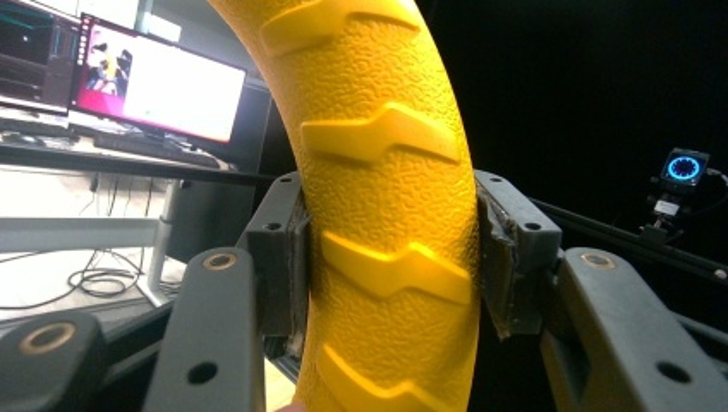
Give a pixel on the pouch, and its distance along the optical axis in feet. Not in the image.
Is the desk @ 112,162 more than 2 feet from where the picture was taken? Yes.
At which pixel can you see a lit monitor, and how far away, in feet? 155,91, 5.2 feet
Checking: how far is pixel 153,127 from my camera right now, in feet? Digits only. 5.3
